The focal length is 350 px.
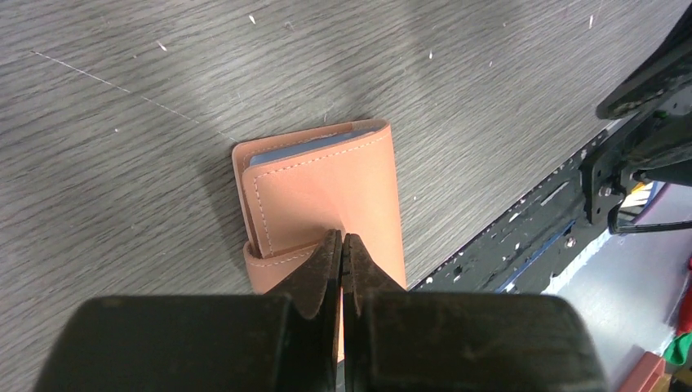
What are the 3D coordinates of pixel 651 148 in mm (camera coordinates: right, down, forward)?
(106, -17, 121)

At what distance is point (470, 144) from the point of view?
219 millimetres

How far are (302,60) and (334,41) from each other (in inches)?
0.70

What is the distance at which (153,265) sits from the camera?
13.9 centimetres

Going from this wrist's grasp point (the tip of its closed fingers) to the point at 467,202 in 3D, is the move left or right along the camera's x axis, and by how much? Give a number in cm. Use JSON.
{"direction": "right", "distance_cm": 8.2}

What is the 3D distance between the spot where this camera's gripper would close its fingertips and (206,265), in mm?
58

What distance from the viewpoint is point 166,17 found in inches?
4.72

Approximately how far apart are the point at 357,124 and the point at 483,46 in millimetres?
97

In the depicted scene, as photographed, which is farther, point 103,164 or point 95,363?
point 103,164

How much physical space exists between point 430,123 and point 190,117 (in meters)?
0.125

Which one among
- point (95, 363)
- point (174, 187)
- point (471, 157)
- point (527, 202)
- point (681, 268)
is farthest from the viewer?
point (681, 268)

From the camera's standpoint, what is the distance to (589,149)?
30.2cm

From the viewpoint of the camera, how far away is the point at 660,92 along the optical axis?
10.6 centimetres

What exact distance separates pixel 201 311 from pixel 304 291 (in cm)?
5.2

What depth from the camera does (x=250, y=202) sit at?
0.424 ft

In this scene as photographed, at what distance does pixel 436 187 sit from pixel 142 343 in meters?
0.196

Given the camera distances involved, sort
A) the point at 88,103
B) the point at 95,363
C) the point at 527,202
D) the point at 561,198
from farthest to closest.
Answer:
the point at 561,198
the point at 527,202
the point at 88,103
the point at 95,363

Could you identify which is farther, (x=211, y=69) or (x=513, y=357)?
(x=211, y=69)

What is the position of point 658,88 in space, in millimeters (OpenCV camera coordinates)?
(95, -33, 106)

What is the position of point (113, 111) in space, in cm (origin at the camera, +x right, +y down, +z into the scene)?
(-7.9, -3.0, 11.9)

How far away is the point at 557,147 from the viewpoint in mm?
274

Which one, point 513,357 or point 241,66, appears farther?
point 241,66

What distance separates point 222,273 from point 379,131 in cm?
9.3

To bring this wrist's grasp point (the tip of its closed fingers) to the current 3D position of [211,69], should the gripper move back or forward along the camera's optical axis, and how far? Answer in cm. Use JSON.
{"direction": "back", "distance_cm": 1.8}

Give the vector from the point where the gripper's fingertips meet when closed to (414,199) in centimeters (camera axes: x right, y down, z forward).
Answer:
(4.3, -1.7, 5.7)

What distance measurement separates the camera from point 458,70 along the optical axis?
7.76 inches

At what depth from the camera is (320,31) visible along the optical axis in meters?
0.150
